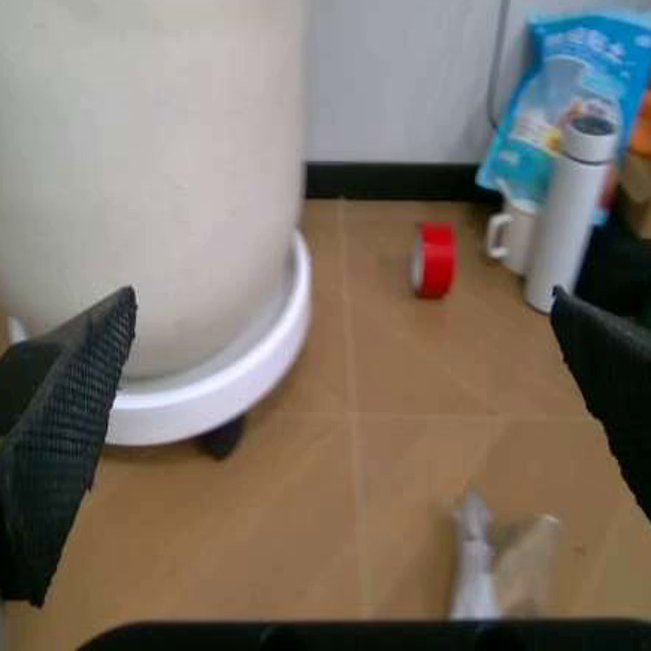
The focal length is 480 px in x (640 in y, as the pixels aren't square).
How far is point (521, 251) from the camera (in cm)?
78.5
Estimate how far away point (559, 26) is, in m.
0.782
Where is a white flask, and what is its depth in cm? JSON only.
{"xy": [574, 211], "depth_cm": 67.7}
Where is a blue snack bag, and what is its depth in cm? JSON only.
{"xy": [587, 76], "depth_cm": 74.8}
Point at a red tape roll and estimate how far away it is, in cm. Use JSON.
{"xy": [432, 259], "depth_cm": 73.2}
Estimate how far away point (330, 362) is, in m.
0.703
